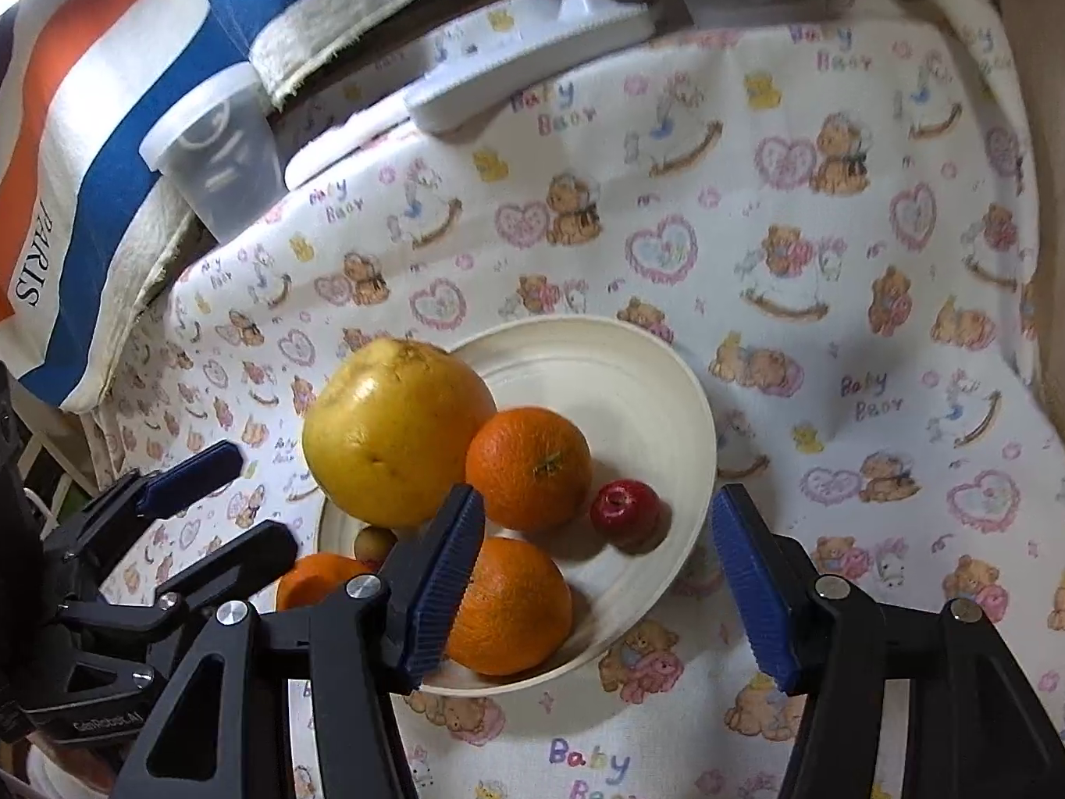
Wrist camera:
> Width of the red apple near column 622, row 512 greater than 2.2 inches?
No.
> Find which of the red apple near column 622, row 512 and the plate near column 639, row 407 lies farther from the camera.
The plate is the farther one.
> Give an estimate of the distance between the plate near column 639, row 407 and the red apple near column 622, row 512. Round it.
Around 6 centimeters.
